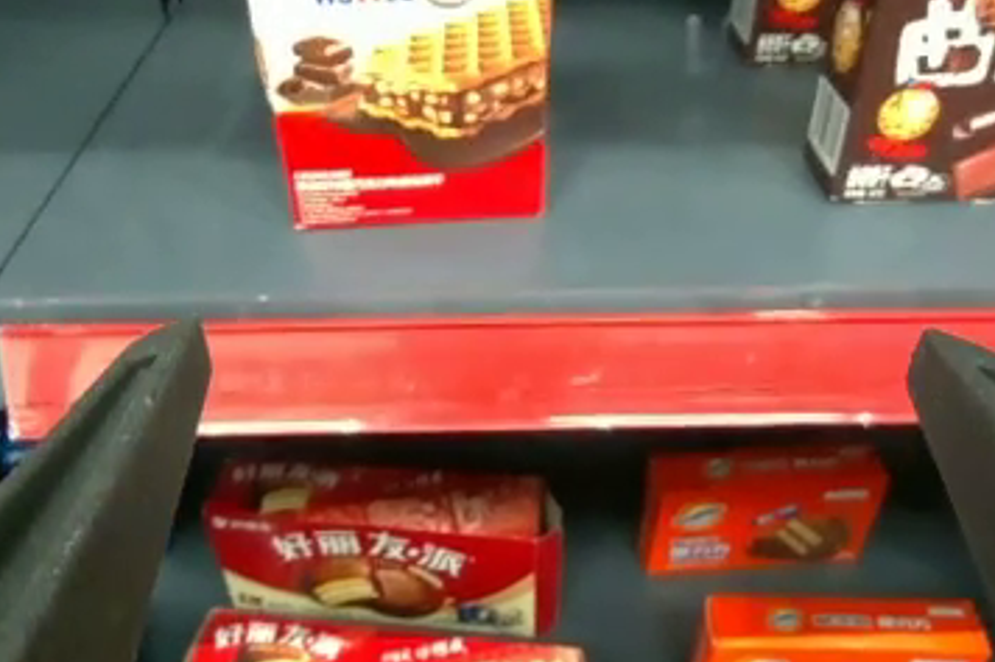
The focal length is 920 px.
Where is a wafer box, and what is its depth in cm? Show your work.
Position in the image: (395, 46)
Endpoints: (258, 53), (549, 53)
Span in the image = 549 - 258 = 291 px
True span: about 10.4 cm
Depth = focal length * true span / span in the image = 920 * 10.4 / 291 = 32.9 cm
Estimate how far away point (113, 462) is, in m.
0.094
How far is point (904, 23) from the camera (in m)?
0.329
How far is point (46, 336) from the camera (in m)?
0.323
